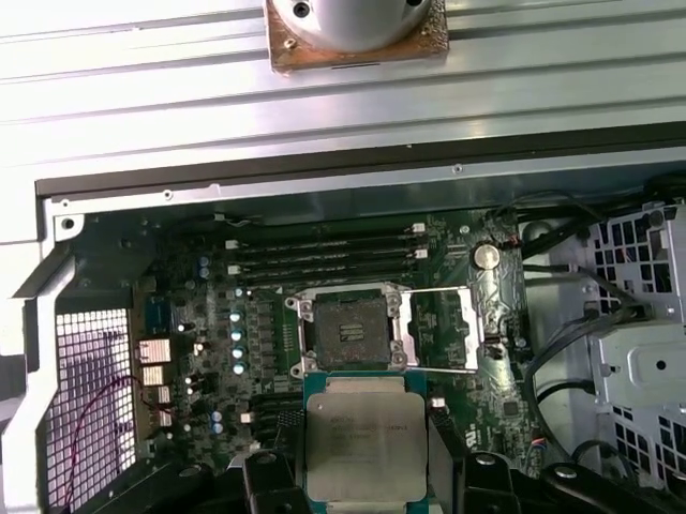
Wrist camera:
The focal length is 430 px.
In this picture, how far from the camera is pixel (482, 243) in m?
0.342 m
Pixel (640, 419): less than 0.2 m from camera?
nope
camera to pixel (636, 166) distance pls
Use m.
0.201 m
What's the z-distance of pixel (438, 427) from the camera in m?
0.138 m
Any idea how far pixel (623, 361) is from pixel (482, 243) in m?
0.127 m
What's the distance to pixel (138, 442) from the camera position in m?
0.307 m
